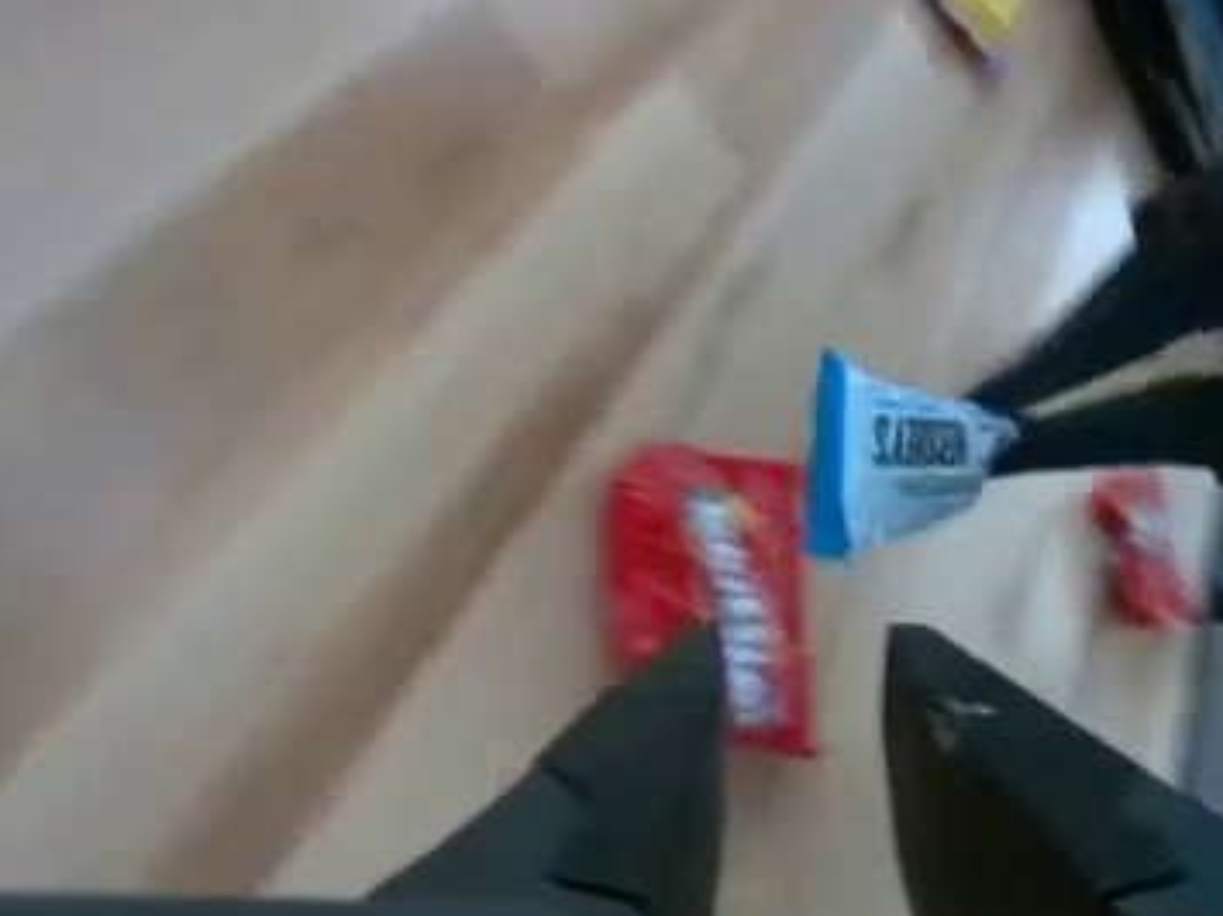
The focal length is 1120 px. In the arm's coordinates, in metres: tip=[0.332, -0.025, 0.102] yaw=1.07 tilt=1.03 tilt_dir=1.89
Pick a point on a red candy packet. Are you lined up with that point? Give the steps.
Red candy packet: pixel (701, 535)
Going straight down, the gripper lands at: (251, 757)
Gap right in the picture ≈ 0.096 m
Gap up in the picture ≈ 0.057 m
Picture right, in the arm's axes = (cos(yaw), sin(yaw)) = (cos(1.07), sin(1.07)) = (0.480, 0.877)
Picture up, in the arm's axes = (-sin(yaw), cos(yaw)) = (-0.877, 0.480)
Move = gap right · picture right + gap up · picture up = 0.096 · (0.480, 0.877) + 0.057 · (-0.877, 0.480) = (-0.004, 0.112) m
Goal = tip + move = (0.332, -0.025) + (-0.004, 0.112) = (0.328, 0.087) m
Distance to move = √((-0.004)² + 0.112²) = 0.112 m
Lined up (within 0.02 m)? 0.112 ≥ 0.02, so no
